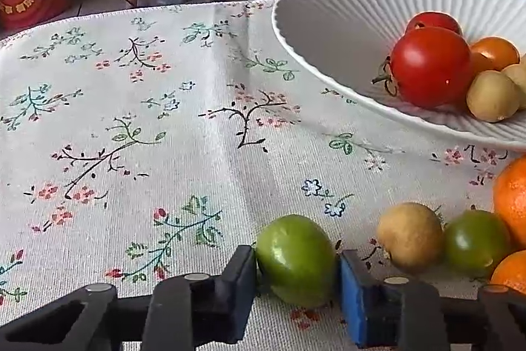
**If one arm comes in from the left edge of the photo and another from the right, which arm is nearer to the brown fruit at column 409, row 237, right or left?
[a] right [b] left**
a

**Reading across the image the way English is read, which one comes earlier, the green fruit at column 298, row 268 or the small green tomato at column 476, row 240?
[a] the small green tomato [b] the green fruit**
b

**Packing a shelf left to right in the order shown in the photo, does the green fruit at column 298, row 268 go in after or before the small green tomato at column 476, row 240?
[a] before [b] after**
a

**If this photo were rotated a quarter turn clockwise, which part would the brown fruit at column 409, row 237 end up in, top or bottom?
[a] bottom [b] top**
a

